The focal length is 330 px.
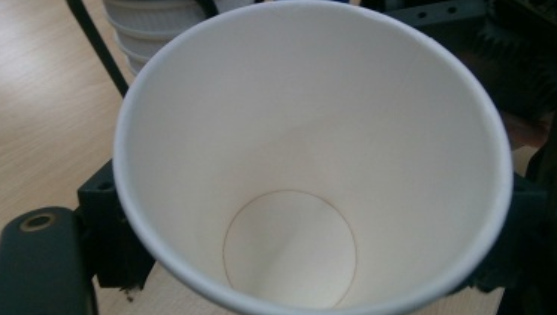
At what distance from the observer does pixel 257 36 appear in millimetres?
86

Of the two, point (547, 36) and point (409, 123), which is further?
point (547, 36)

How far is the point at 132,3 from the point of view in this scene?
13.6 centimetres

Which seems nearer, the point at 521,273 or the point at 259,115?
the point at 521,273

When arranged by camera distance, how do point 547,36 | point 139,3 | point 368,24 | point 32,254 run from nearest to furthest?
point 32,254 < point 368,24 < point 547,36 < point 139,3

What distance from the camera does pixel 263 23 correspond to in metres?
0.085

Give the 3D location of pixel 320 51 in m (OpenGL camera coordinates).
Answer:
(0.012, 0.029, -0.090)

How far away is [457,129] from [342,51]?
0.117ft

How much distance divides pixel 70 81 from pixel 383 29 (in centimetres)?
30.1

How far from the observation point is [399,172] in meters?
0.092

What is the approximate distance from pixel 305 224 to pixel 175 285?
0.309ft

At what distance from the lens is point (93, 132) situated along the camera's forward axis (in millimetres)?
250

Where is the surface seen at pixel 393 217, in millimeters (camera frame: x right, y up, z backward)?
(33, -17, -94)

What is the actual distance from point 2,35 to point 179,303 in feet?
1.185

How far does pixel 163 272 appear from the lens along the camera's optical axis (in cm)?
18.3

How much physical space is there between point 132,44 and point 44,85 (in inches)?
7.47

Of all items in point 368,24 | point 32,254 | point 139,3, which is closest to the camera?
point 32,254

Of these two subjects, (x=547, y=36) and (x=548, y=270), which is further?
(x=547, y=36)

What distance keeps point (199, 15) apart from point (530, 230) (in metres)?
0.139

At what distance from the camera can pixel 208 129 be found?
9.3 cm

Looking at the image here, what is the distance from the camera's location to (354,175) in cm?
11.0

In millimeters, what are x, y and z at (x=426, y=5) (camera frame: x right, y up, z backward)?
(63, 65, -138)

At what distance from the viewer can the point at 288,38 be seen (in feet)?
0.288
